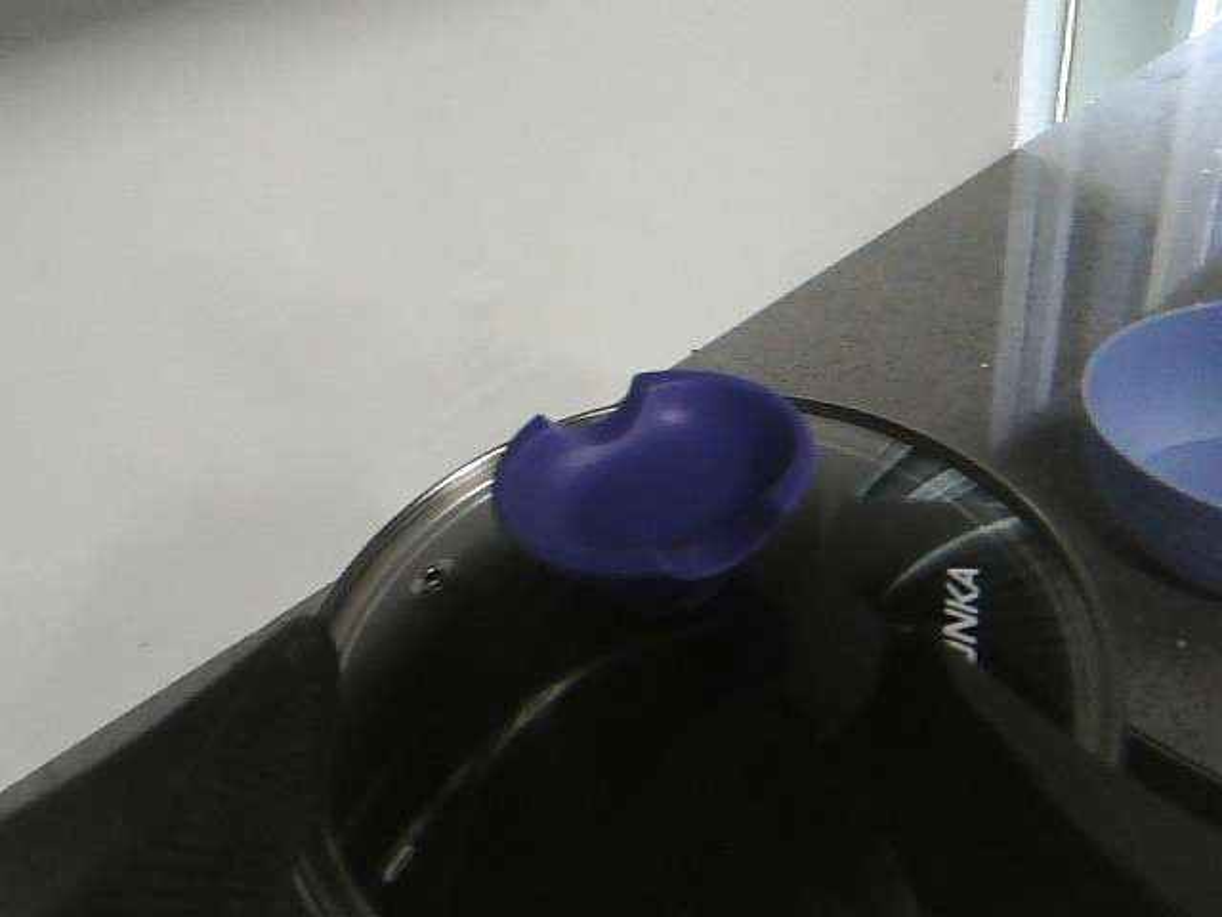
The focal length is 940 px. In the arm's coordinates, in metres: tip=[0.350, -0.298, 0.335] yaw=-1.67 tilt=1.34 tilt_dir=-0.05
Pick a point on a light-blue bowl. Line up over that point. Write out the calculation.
Light-blue bowl: pixel (1152, 383)
Where the gripper would land: below the image
Gap right in the image ≈ 0.212 m
Gap up in the image ≈ 0.274 m
Image right, in the arm's axes = (cos(yaw), sin(yaw)) = (cos(-1.67), sin(-1.67)) = (-0.099, -0.995)
Image up, in the arm's axes = (-sin(yaw), cos(yaw)) = (0.995, -0.099)
Move = gap right × image right + gap up × image up = 0.212 × (-0.099, -0.995) + 0.274 × (0.995, -0.099) = (0.252, -0.238) m
Goal = tip + move = (0.350, -0.298) + (0.252, -0.238) = (0.602, -0.536) m
Length of the move = √(0.252² + (-0.238)²) = 0.347 m
Lined up to begin with (within 0.02 m)? 0.347 ≥ 0.02, so no
